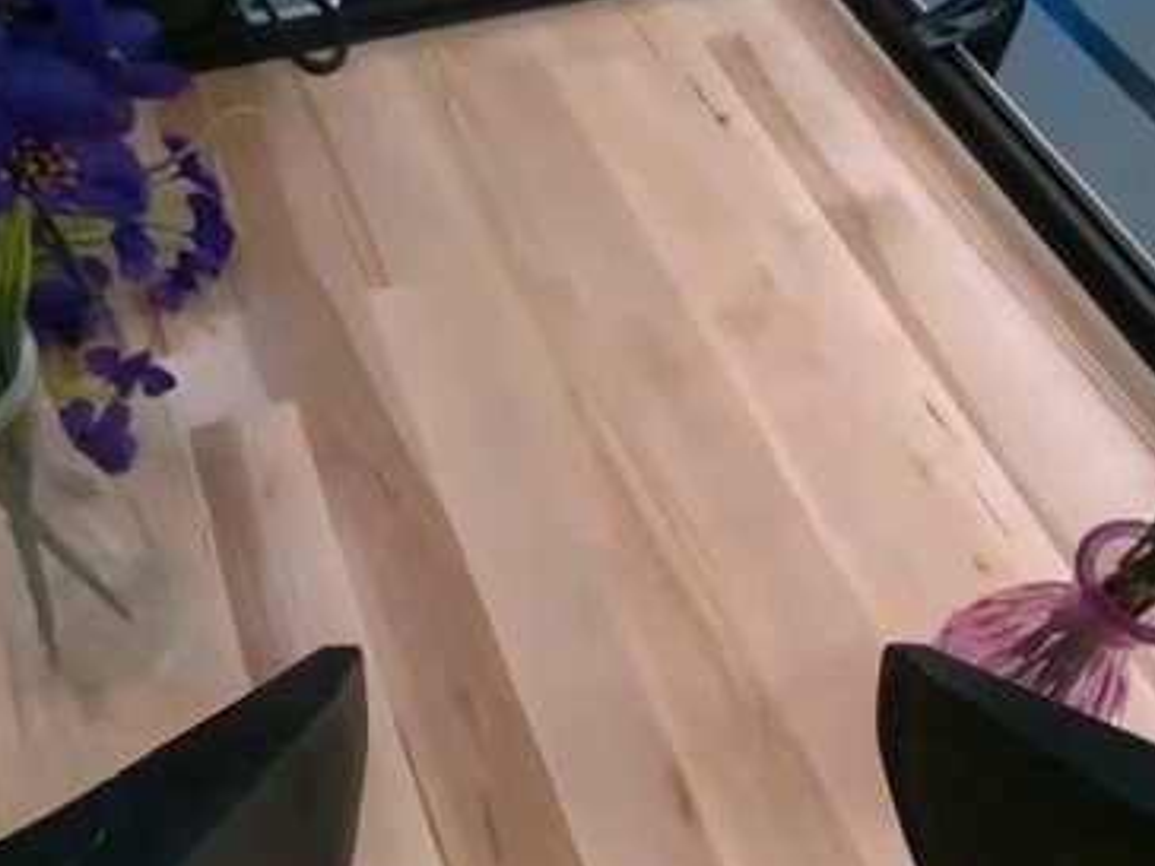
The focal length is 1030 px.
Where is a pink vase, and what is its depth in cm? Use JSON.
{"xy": [1045, 632], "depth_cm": 30.9}
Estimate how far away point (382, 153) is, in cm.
50.5
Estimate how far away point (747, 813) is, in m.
0.349
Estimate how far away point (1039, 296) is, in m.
0.476
